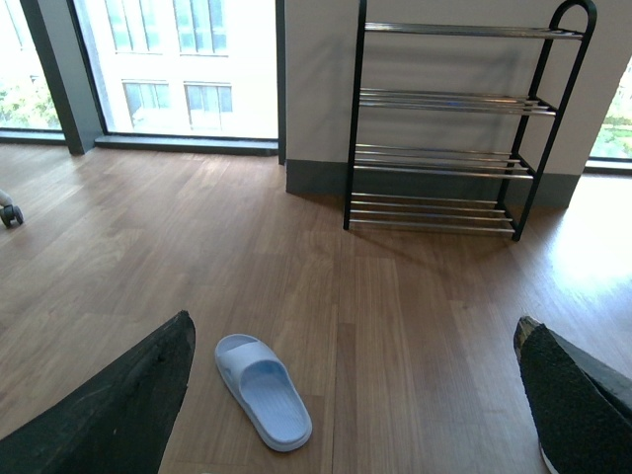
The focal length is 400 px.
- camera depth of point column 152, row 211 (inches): 46.9
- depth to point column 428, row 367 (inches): 28.0
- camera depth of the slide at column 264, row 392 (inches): 25.1
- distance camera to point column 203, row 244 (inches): 40.8
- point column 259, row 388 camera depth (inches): 25.3
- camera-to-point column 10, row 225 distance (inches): 43.4
